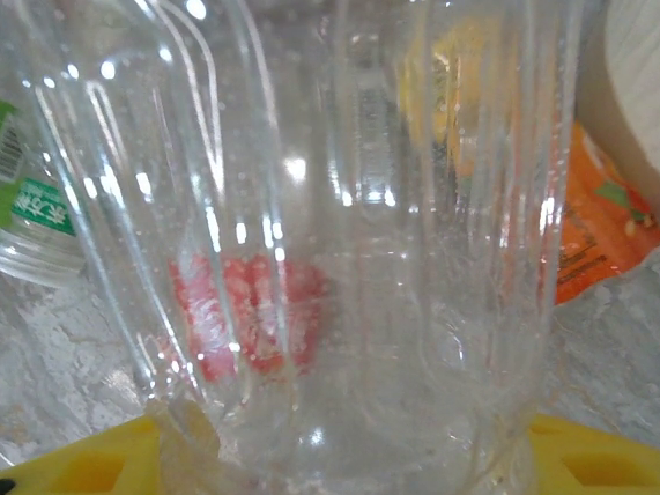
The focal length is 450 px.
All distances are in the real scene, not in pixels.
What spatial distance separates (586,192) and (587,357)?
0.306 feet

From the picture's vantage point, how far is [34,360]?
0.26 metres

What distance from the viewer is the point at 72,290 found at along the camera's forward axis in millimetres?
264

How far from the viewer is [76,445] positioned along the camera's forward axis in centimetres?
7.3

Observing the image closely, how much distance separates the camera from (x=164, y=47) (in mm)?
174

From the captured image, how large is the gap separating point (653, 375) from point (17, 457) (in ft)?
1.11

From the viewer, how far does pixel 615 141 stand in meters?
0.20

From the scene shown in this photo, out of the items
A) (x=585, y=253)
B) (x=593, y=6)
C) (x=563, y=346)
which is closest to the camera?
(x=585, y=253)

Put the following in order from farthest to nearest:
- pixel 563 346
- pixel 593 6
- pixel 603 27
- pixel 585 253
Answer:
1. pixel 593 6
2. pixel 563 346
3. pixel 603 27
4. pixel 585 253

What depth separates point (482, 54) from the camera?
165 millimetres

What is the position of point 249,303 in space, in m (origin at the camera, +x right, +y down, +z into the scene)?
(-0.029, 0.020, 0.162)

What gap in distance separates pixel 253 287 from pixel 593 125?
17.4cm

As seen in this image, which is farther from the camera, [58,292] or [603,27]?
[58,292]

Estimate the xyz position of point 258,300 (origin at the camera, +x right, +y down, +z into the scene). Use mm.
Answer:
(-26, 19, 163)

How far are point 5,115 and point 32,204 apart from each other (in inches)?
2.28

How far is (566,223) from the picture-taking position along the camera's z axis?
0.17 meters

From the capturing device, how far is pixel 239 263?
0.542 feet

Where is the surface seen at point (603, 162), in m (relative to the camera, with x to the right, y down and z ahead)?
(0.112, -0.035, 0.181)

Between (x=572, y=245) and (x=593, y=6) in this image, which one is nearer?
(x=572, y=245)

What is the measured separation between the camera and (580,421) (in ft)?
0.70

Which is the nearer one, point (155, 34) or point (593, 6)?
point (155, 34)

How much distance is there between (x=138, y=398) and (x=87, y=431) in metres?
0.04
